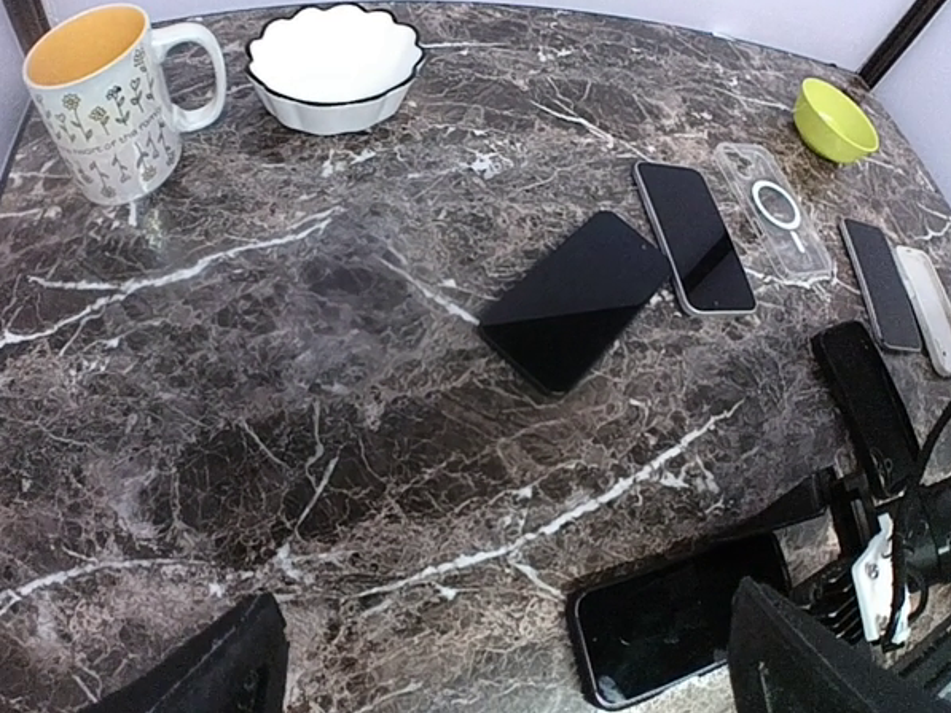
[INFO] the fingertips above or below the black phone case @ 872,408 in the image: Below.
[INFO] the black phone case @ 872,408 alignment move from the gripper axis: Right by 30.9 centimetres, then down by 11.9 centimetres.
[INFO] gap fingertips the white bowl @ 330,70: 43.6 centimetres.
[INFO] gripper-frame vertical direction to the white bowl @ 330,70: Up.
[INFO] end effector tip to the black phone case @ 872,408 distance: 42.3 centimetres.
